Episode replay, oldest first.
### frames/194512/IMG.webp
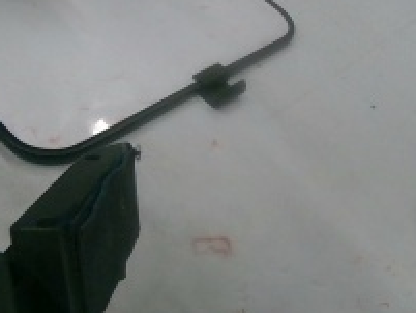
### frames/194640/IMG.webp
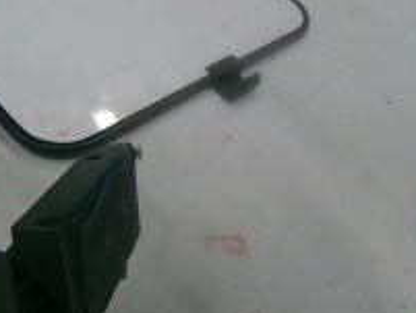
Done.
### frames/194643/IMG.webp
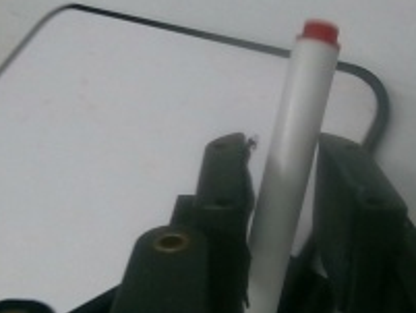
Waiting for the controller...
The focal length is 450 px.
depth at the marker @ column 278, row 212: 9.0 cm.
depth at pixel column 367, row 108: 13.8 cm.
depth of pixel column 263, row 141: 14.8 cm.
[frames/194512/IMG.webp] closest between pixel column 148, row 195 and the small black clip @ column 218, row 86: Pixel column 148, row 195.
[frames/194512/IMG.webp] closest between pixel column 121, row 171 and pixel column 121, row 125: Pixel column 121, row 171.
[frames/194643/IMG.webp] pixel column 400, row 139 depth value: 13.1 cm.
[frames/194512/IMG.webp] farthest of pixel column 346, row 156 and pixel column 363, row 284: Pixel column 346, row 156.
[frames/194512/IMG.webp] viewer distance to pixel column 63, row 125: 17.5 cm.
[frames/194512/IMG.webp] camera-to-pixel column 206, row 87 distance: 20.0 cm.
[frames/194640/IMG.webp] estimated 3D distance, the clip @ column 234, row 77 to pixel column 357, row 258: 9.1 cm.
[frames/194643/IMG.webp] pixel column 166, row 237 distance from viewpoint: 7.3 cm.
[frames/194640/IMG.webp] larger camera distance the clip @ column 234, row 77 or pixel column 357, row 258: The clip @ column 234, row 77.
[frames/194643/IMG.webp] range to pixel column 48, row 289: 16.0 cm.
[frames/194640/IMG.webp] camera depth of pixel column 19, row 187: 15.1 cm.
